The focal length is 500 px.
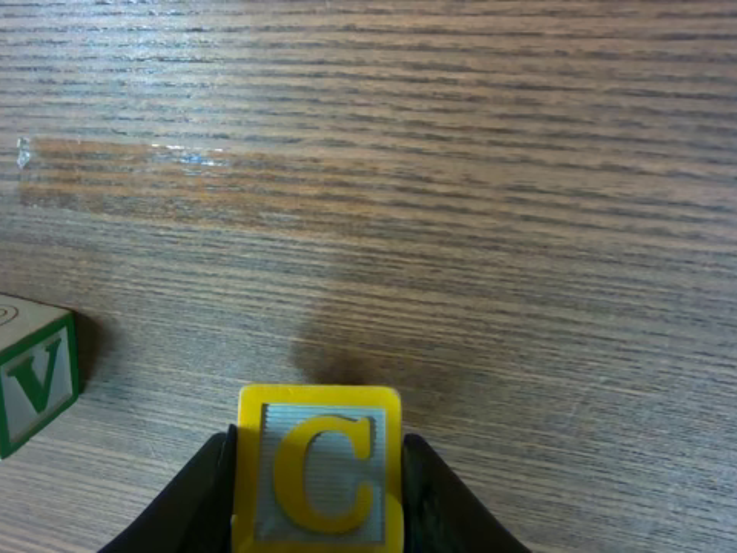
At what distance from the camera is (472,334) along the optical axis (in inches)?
4.49

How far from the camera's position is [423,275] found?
111mm

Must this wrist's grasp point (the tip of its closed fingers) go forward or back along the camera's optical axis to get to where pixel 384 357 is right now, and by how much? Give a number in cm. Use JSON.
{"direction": "forward", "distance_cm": 2.5}

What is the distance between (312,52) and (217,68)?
0.021m

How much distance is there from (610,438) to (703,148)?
0.210ft

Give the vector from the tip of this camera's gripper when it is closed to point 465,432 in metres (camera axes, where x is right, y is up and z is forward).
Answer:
(0.033, -0.003, 0.028)

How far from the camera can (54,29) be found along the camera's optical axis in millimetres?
104

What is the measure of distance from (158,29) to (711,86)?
106mm

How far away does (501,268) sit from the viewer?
0.108 meters

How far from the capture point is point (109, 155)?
4.41 inches

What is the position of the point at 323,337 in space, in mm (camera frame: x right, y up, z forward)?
(-11, -15, 120)

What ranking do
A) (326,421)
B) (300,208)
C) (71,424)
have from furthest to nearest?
(71,424), (300,208), (326,421)

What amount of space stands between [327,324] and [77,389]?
0.255 ft

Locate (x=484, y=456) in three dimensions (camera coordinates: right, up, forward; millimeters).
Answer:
(28, -44, 124)

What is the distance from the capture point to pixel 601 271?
0.105m

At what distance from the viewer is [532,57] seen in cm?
9.4

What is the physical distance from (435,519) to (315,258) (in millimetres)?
62

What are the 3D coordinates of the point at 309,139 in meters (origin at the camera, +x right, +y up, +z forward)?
(-0.013, 0.029, 0.105)

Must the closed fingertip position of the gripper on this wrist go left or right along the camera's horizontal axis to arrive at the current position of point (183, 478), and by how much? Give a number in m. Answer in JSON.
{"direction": "left", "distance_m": 0.017}

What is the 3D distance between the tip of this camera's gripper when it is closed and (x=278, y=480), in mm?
11

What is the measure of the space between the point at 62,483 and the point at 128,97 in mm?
125

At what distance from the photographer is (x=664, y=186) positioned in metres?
0.099

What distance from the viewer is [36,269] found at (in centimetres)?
12.6

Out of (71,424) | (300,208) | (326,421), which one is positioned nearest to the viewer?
(326,421)

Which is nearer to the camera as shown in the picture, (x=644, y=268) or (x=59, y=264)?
(x=644, y=268)

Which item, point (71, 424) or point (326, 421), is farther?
point (71, 424)
